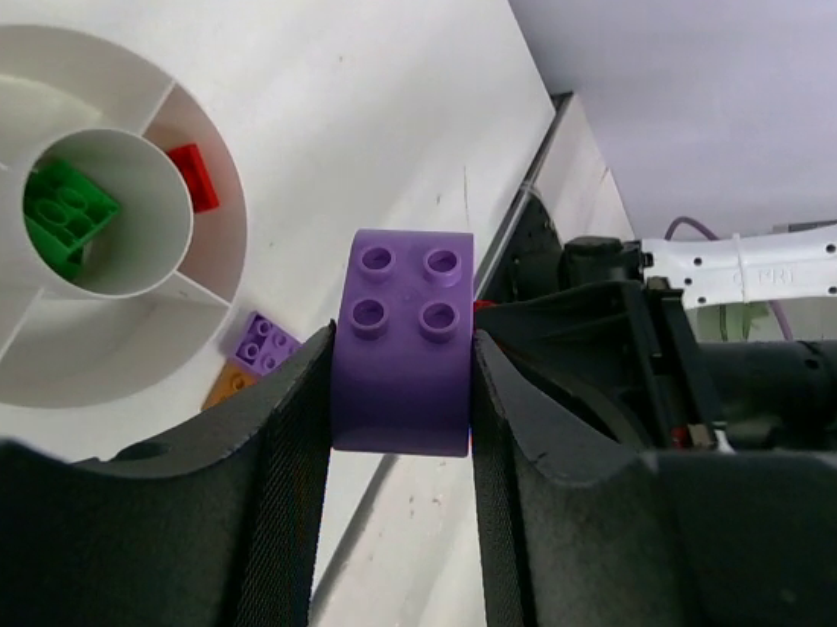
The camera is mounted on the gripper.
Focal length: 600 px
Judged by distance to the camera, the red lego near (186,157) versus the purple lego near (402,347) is farther.
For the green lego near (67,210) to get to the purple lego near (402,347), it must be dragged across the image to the right.
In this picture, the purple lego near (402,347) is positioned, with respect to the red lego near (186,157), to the right.
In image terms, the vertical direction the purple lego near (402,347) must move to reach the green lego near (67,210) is up.
